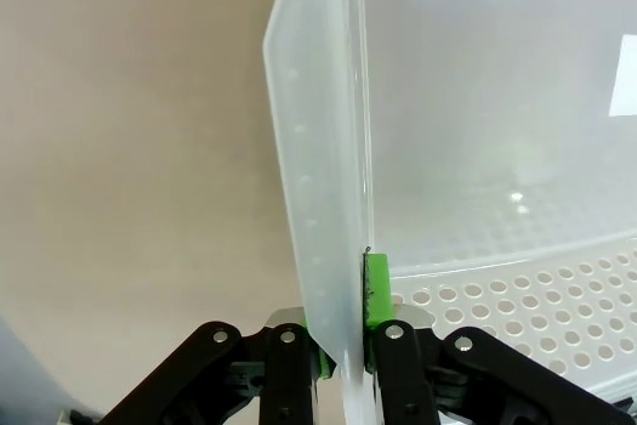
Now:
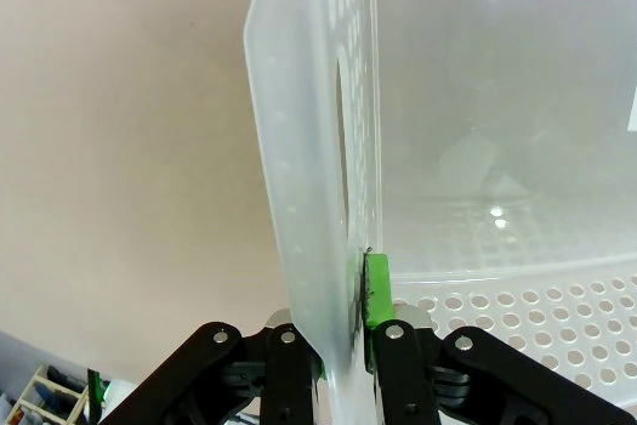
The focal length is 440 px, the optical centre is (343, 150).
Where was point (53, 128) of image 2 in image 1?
[367, 172]
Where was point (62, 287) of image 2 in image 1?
hidden
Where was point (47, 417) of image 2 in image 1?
out of view
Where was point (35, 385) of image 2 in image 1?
out of view
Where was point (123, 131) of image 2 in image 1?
[481, 162]
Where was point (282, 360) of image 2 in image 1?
on the gripper
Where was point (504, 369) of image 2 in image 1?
on the gripper
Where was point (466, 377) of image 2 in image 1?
on the gripper
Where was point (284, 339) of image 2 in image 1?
on the gripper
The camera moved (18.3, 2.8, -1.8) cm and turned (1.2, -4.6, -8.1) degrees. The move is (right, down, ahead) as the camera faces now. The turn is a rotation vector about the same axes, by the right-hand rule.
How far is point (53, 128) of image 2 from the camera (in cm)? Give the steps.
In image 1: (367, 172)
Lens distortion: too large to triangulate
Depth ≈ 20.5 cm
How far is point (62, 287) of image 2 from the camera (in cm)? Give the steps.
In image 1: hidden, so can't triangulate
Depth ≈ 27.8 cm
